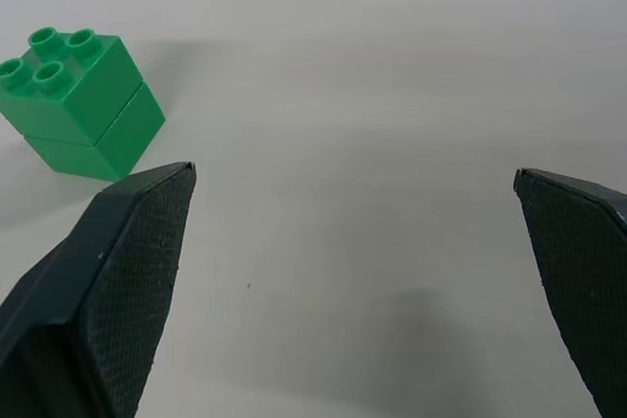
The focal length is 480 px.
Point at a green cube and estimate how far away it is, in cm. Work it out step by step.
Location: (76, 102)
Edge pixels: (28, 40), (137, 161)
Span in the image = sqrt((137 - 28)**2 + (161 - 40)**2) = 163 px
Physical span ~ 5.2 cm
Depth = focal length * physical span / span in the image = 480 * 5.2 / 163 = 15.3 cm
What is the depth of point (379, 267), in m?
0.12
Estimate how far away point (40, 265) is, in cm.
6.3
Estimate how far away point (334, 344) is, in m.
0.11
